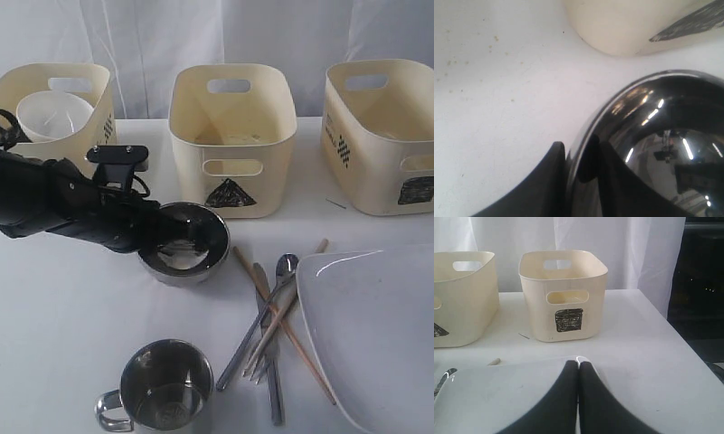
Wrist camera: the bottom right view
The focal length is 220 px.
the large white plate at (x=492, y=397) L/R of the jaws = left
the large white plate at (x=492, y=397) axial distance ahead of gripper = 17.4cm
